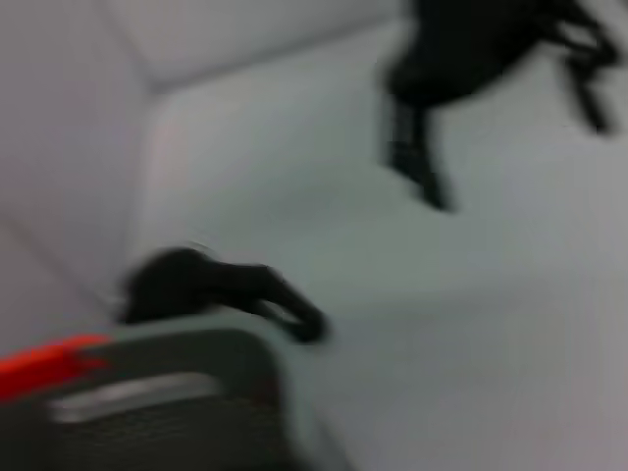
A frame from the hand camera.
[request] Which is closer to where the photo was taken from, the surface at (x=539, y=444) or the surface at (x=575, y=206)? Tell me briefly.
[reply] The surface at (x=539, y=444), by the look of it.
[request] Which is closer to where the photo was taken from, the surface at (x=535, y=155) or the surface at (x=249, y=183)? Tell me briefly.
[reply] The surface at (x=535, y=155), by the look of it.
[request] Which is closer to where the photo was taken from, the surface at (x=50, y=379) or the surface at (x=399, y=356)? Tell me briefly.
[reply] The surface at (x=50, y=379), by the look of it.
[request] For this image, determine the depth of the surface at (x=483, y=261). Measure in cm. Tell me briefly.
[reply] Roughly 49.4 centimetres from the viewpoint.
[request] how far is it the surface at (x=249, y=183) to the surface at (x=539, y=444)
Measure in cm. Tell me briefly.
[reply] Best guess: 37.9 centimetres.
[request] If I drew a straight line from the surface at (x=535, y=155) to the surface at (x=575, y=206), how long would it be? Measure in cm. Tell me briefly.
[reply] They're about 6.8 centimetres apart.
